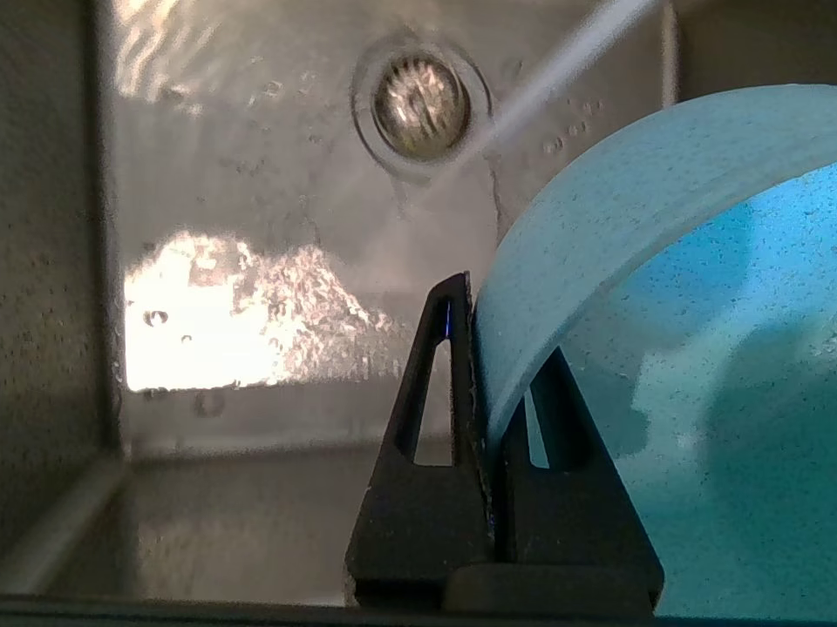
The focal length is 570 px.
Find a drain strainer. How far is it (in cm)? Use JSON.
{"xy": [419, 90], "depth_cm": 41.9}
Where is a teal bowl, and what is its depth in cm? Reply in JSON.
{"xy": [764, 336], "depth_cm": 14.3}
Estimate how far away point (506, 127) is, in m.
0.437
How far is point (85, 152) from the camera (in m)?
0.345
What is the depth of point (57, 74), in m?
0.314
